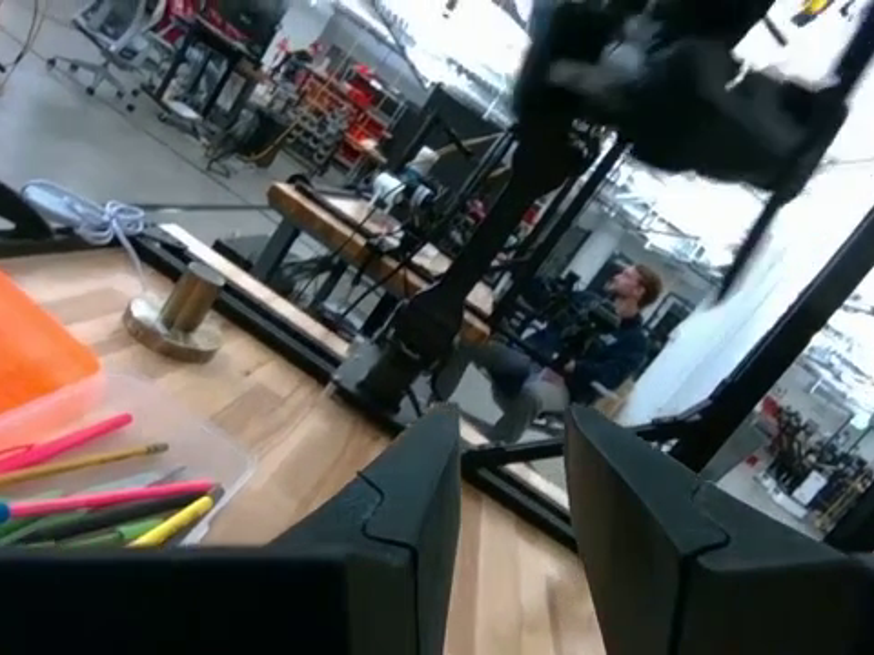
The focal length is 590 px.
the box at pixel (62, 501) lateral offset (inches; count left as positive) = 9.6
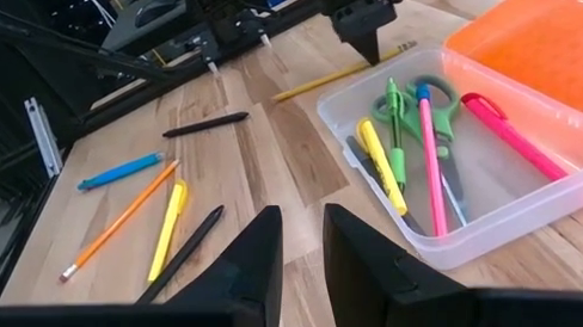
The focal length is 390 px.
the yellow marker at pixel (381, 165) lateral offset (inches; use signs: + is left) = -3.3
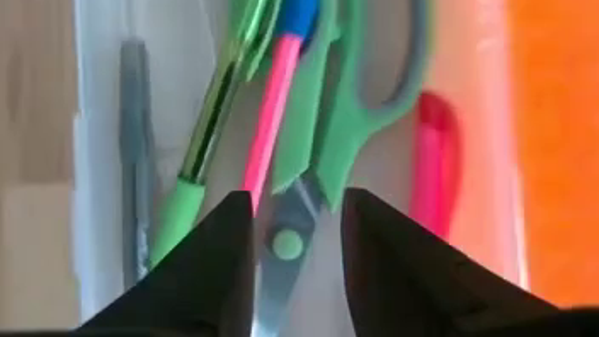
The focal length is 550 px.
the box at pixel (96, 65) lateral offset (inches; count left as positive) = 2.5
